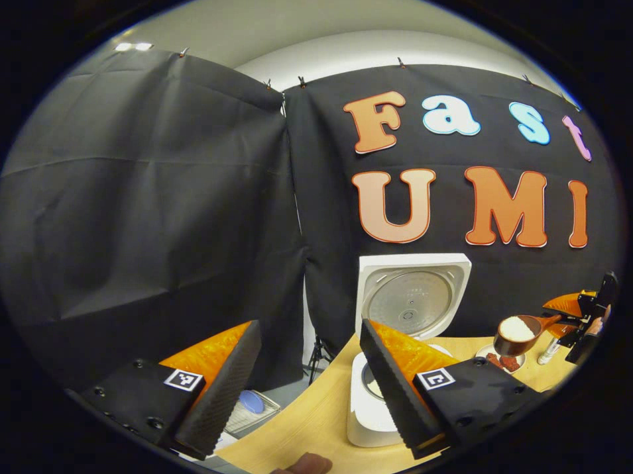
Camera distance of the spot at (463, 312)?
24.9 in
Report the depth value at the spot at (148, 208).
17.4 in
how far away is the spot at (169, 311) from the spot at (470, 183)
42.5 in
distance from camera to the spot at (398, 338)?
4.4 in
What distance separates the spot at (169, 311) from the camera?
18.5 in
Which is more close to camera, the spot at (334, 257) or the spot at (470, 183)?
the spot at (470, 183)
